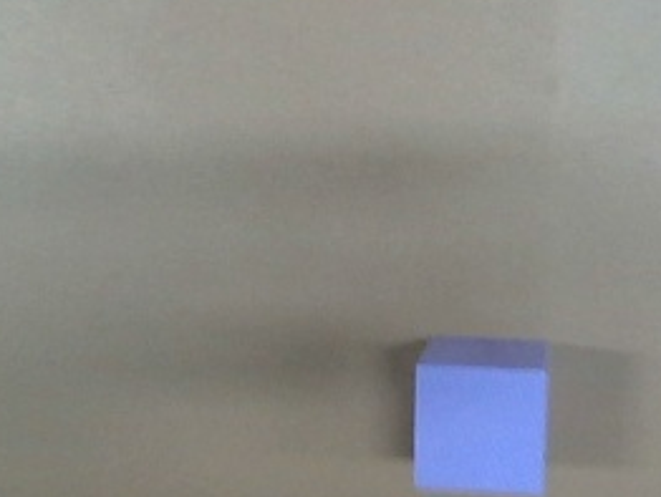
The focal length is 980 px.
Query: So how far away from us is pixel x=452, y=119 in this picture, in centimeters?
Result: 48.6
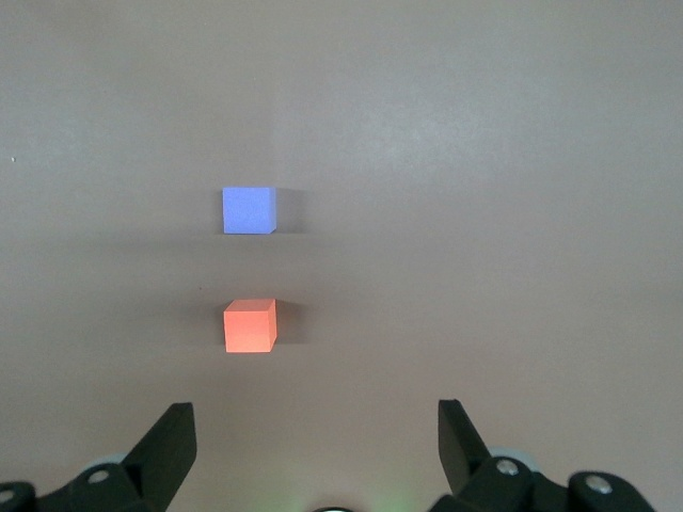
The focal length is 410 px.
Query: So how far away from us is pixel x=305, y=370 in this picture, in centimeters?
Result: 64.4
